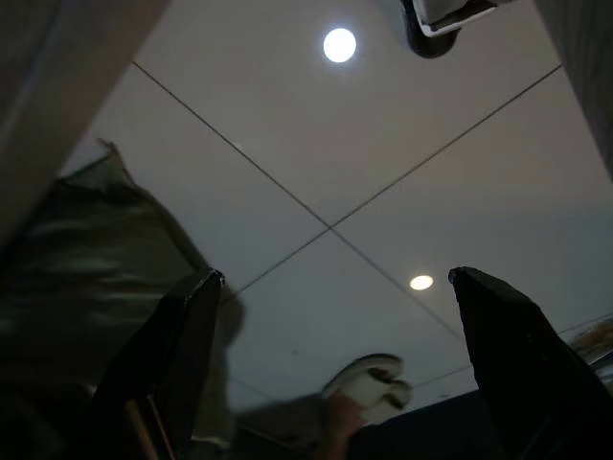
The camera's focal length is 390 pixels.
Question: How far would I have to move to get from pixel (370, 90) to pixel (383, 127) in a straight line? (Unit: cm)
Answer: 6.1

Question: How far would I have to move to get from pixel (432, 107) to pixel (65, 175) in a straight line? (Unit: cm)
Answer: 57.6

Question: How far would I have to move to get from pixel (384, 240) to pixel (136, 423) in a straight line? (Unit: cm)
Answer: 67.5

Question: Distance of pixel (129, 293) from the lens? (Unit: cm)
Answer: 58.4

